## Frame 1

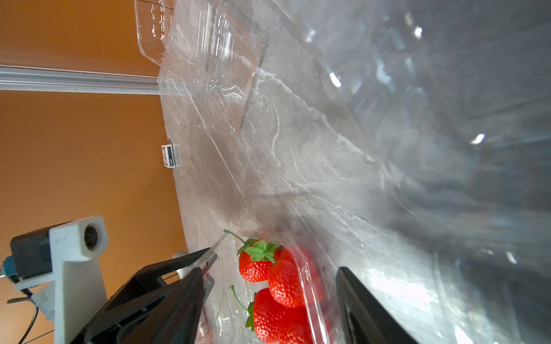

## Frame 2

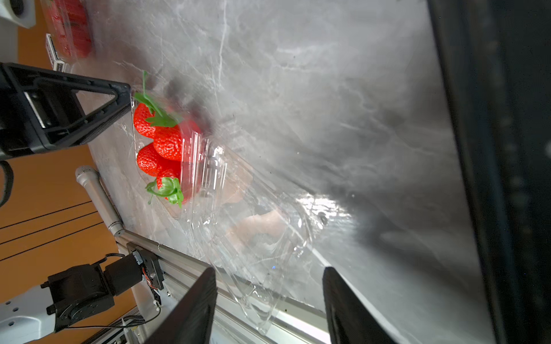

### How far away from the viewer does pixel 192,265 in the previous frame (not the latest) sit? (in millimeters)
214

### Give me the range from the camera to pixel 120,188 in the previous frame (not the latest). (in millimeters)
607

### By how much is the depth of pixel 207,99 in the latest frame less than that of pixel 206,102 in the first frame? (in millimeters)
132

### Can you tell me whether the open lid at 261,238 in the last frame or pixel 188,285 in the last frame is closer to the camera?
open lid at 261,238 in the last frame

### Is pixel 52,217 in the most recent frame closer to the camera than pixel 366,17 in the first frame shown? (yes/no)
no

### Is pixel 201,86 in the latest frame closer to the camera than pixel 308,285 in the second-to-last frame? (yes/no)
no

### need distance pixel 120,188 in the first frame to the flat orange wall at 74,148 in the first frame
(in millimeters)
153

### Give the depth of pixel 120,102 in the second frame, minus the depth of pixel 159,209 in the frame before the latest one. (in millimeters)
-466

